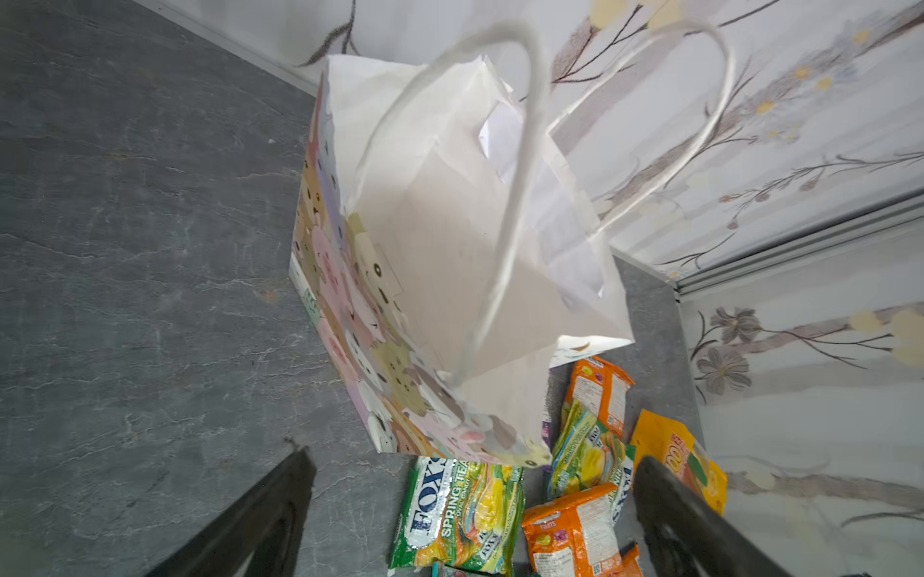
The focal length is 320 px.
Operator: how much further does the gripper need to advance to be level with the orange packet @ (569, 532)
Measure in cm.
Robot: The orange packet @ (569, 532) is 16.3 centimetres ahead.
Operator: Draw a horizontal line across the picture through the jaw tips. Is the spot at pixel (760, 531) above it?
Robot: Nope.
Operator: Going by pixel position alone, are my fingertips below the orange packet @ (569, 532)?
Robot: Nope.
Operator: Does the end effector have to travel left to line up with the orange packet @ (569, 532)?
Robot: Nope
